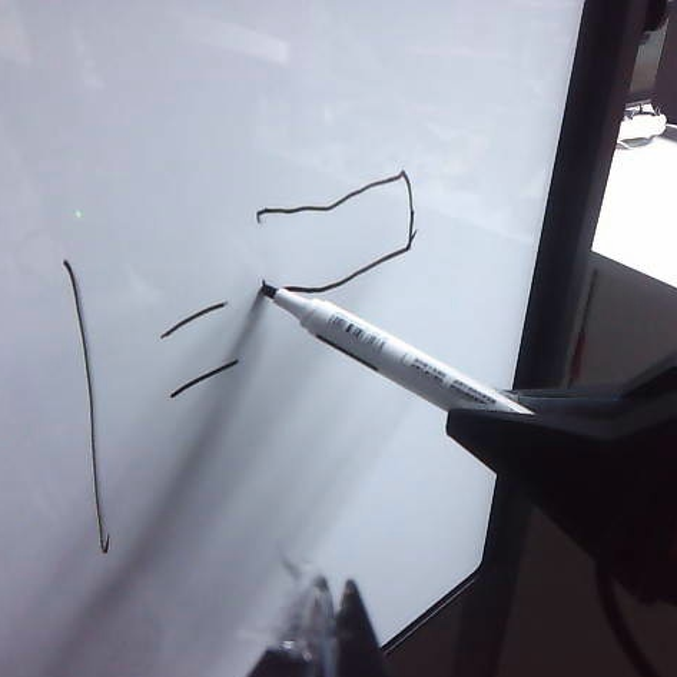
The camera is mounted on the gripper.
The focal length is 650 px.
**Question:** you're the gripper. is the white marker pen at (397,357) less than 10 inches from your fingertips?
(1) No
(2) Yes
**Answer:** 2

